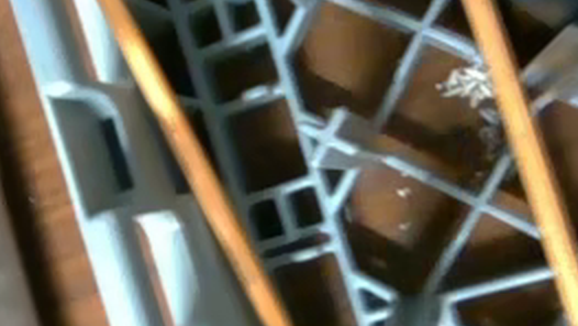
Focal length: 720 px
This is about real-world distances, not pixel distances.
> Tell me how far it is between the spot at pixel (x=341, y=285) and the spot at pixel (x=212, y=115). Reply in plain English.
About 0.072 metres, straight-line.
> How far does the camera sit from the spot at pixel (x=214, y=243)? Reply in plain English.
The spot at pixel (x=214, y=243) sits about 0.204 metres away.
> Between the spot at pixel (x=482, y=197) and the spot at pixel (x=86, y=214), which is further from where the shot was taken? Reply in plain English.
The spot at pixel (x=482, y=197) lies farther out.
